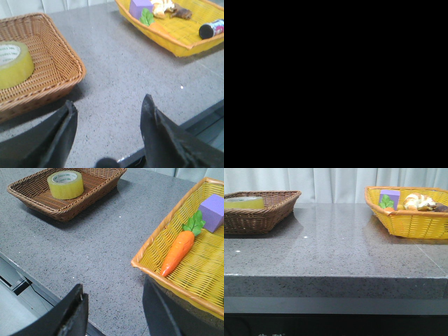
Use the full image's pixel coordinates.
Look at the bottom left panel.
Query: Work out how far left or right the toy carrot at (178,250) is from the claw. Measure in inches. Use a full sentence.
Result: Measured sideways from the fingers, the position of the toy carrot at (178,250) is 5.5 inches to the right.
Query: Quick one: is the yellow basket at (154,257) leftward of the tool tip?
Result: Nope.
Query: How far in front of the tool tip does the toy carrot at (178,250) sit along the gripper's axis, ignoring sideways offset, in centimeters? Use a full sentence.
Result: Projected onto the approach axis, the distance from the fingertips to the toy carrot at (178,250) comes to 24.9 centimeters.
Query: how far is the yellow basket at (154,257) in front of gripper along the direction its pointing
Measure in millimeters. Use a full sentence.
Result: Depth-wise, along the approach, the yellow basket at (154,257) lies in front of the fingers by 232 millimeters.
